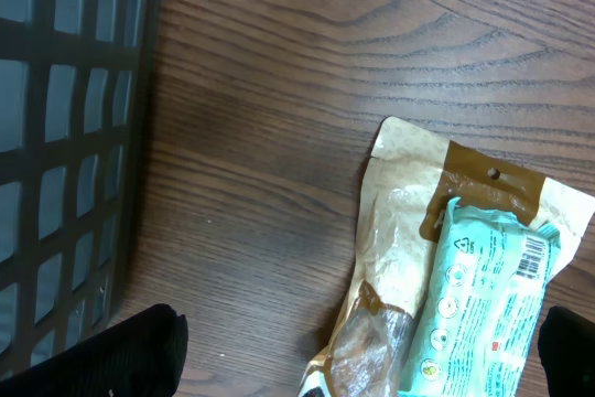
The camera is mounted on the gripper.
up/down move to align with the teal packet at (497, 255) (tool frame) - 0.04m down
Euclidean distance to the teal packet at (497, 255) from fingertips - 0.13m
